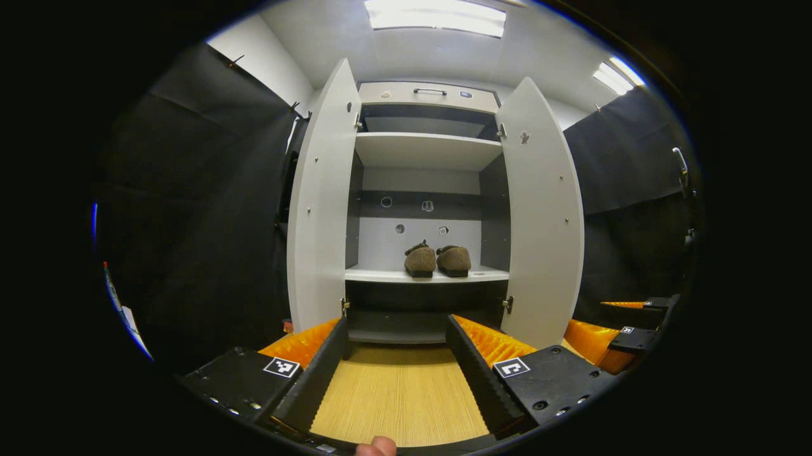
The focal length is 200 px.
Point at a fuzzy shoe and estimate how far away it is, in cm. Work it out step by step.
Location: (421, 261)
Opposite edges: (406, 271), (434, 254)
Span in pixels = sqrt((434 - 406)^2 + (271 - 254)^2) = 33 px
Real span ≈ 8.8 cm
Distance = focal length * real span / span in pixels = 200 * 8.8 / 33 = 53.3 cm
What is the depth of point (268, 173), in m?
0.832
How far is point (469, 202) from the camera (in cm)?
79.6
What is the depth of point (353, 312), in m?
0.625
